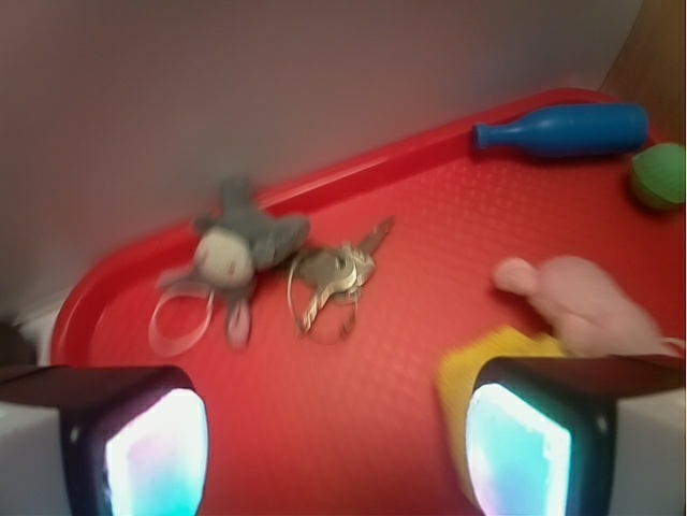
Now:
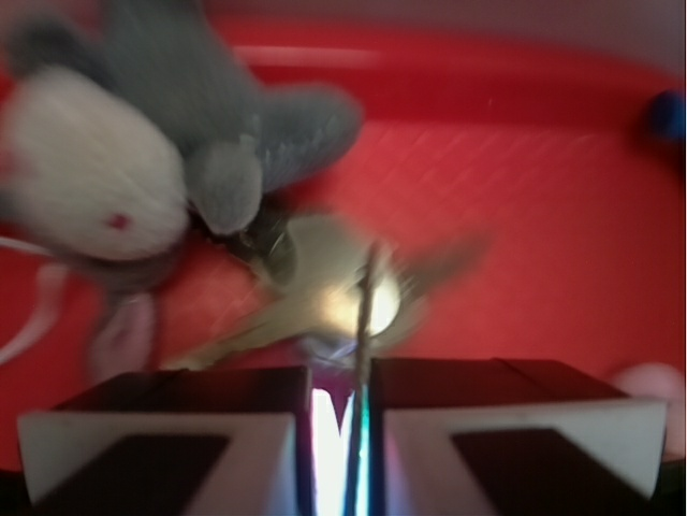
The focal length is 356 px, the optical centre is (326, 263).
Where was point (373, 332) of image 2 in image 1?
[353, 275]
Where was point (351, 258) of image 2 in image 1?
[335, 246]
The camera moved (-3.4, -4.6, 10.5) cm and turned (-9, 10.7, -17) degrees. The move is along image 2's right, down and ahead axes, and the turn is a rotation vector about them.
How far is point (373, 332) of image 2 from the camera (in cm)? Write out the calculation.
Match in image 1: (353, 275)
Lens distortion: small
With the camera's turn undone = (353, 275) rotated by (9, -10.7, 17) degrees = (291, 217)
Parallax in y = 217 − 332 = -115 px
Pixels from centre = 217 − 263 = -46 px
Depth = (focal length × move down − pixels from centre × move ahead) ÷ parallax = (356 × (-4.6) − (-46) × 10.5) ÷ (-115) = (-1637.6 − (-483)) ÷ (-115) = -1154.6 ÷ (-115) = 10.0 cm
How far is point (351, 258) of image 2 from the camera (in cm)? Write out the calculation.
Match in image 1: (335, 246)
Lens distortion: small
With the camera's turn undone = (335, 246) rotated by (9, -10.7, 17) degrees = (282, 183)
Parallax in y = 183 − 258 = -75 px
Pixels from centre = 183 − 263 = -80 px
Depth = (focal length × move down − pixels from centre × move ahead) ÷ parallax = (356 × (-4.6) − (-80) × 10.5) ÷ (-75) = (-1637.6 − (-840)) ÷ (-75) = -797.6 ÷ (-75) = 10.6 cm
